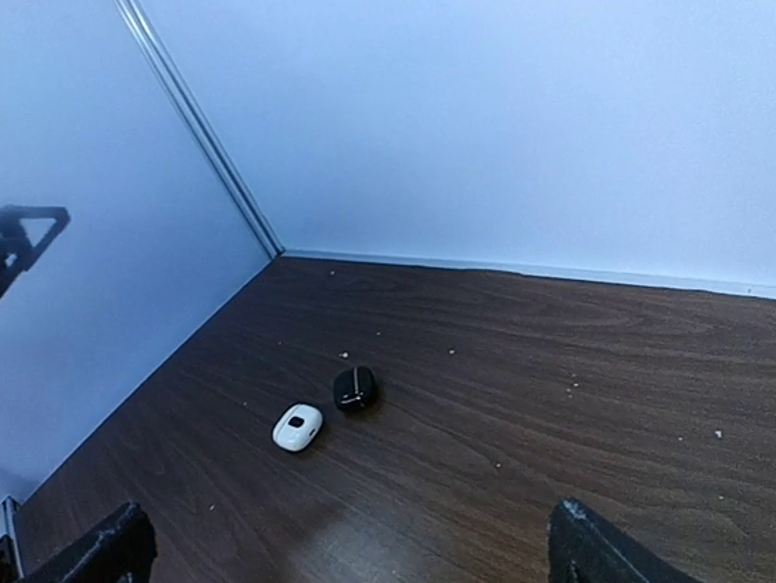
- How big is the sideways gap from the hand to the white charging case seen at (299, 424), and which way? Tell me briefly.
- 4.8cm to the left.
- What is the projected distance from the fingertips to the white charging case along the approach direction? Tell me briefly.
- I'd say 30.3cm.
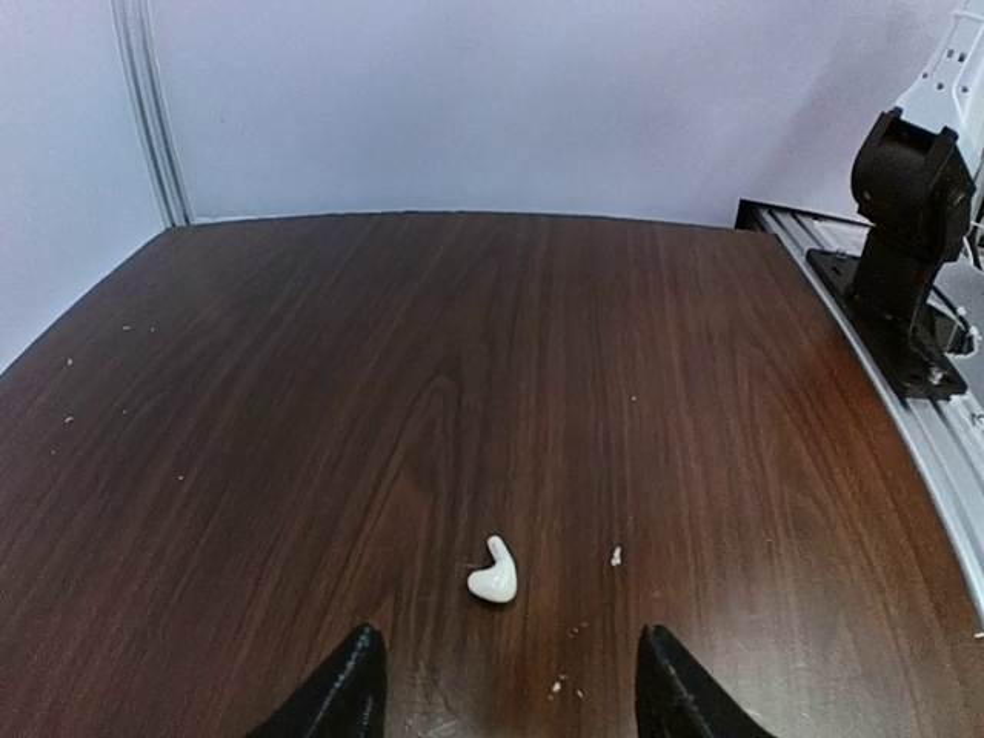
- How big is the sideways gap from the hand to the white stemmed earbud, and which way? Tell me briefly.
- 0.6cm to the left.
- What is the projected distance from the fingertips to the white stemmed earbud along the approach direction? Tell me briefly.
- I'd say 7.5cm.
